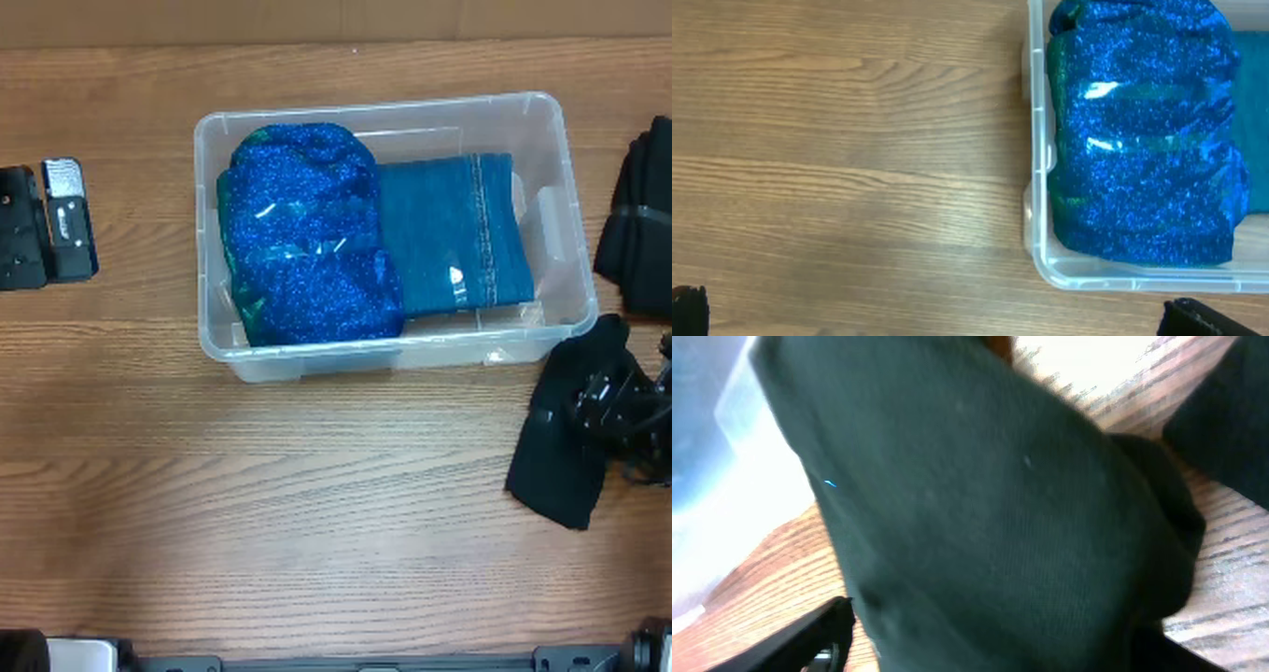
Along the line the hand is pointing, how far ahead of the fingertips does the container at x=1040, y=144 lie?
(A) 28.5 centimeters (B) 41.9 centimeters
(A) 28.5 centimeters
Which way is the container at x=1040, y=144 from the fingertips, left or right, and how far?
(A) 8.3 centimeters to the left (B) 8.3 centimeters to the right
(B) 8.3 centimeters to the right
